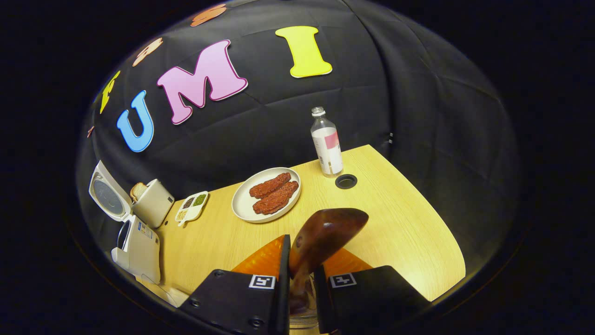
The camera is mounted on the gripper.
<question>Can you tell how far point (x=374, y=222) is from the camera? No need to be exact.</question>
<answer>24 centimetres</answer>
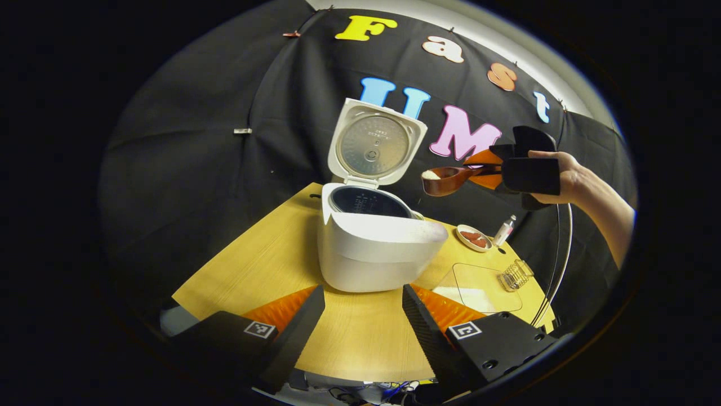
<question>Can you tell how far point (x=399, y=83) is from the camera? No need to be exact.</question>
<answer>64 centimetres</answer>
